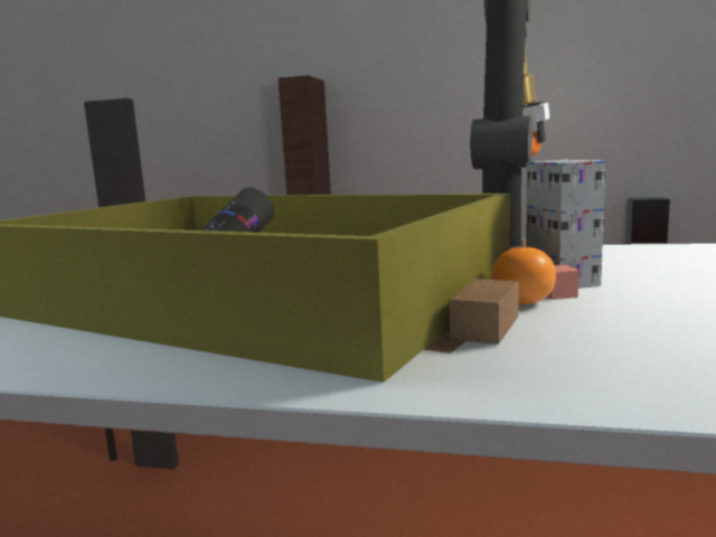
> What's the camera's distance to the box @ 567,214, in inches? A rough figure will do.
28 in
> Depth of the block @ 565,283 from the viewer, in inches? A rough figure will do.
27 in
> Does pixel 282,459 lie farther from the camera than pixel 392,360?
yes
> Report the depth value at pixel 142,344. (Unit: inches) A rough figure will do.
24 in
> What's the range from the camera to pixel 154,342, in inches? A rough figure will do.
24 in
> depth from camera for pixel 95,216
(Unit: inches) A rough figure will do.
35 in
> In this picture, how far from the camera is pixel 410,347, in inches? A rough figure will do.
20 in
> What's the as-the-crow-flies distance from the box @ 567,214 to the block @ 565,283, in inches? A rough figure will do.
4 in
